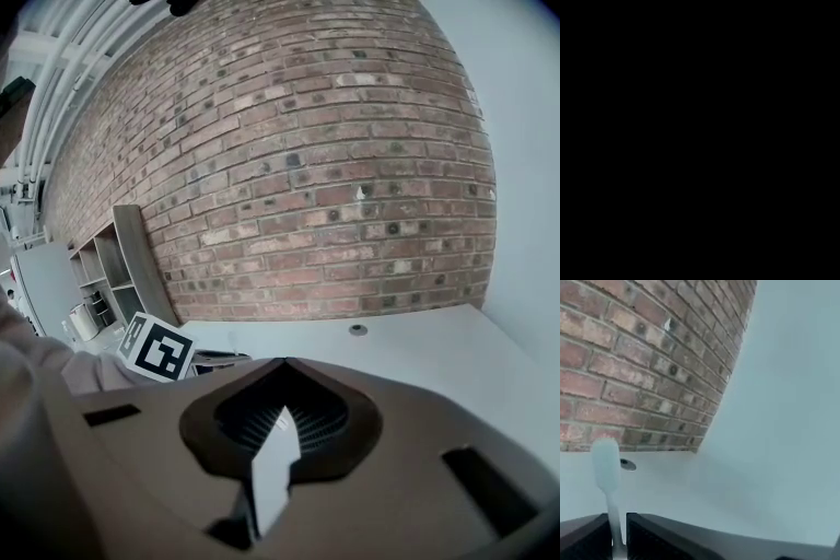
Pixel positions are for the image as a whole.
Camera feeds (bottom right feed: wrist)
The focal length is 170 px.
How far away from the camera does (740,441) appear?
88.2 cm

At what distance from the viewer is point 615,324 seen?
0.313 meters

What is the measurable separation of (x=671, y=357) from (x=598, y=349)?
244 millimetres

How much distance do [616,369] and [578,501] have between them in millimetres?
307

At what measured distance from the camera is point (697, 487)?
520 mm

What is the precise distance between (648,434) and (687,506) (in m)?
0.270

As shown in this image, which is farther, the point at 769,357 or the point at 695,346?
the point at 769,357

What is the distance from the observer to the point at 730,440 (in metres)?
0.898

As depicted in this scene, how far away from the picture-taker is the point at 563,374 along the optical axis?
0.815 feet

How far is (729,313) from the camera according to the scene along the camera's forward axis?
704mm

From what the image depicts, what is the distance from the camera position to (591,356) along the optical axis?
29.0 centimetres

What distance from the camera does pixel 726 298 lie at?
2.131 feet

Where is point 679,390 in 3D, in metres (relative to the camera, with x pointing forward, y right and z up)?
(0.598, -0.067, 0.103)

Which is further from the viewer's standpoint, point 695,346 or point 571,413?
point 695,346

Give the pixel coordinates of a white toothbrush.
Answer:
[606,460]

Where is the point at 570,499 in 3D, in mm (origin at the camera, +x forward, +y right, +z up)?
(199, -204, -138)

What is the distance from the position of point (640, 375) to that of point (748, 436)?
0.624 meters

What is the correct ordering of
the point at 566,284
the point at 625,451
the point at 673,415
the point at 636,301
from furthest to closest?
the point at 673,415
the point at 625,451
the point at 636,301
the point at 566,284
